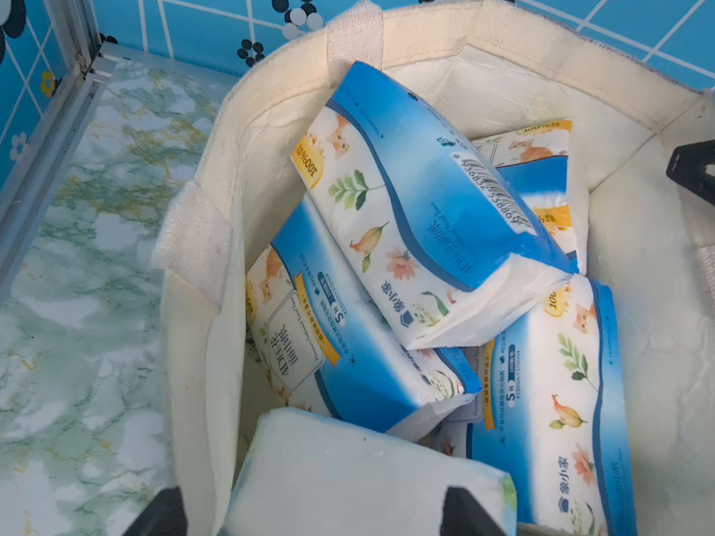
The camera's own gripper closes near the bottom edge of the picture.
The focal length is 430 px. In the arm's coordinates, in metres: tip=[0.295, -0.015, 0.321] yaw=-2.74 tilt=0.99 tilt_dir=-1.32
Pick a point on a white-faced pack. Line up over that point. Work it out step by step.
White-faced pack: pixel (354, 505)
Where the gripper would land: (261, 516)
Gap right in the picture ~ 0.035 m
Gap up in the picture ~ 0.003 m
Picture right, in the arm's axes = (cos(yaw), sin(yaw)) = (cos(-2.74), sin(-2.74)) = (-0.920, -0.391)
Picture up, in the arm's axes = (-sin(yaw), cos(yaw)) = (0.391, -0.920)
Move = gap right * picture right + gap up * picture up = 0.035 * (-0.920, -0.391) + 0.003 * (0.391, -0.920) = (-0.031, -0.016) m
Goal = tip + move = (0.295, -0.015) + (-0.031, -0.016) = (0.264, -0.031) m
Distance to move = sqrt((-0.031)**2 + (-0.016)**2) = 0.035 m
Lined up to begin with (within 0.02 m)? 0.035 >= 0.02, so no
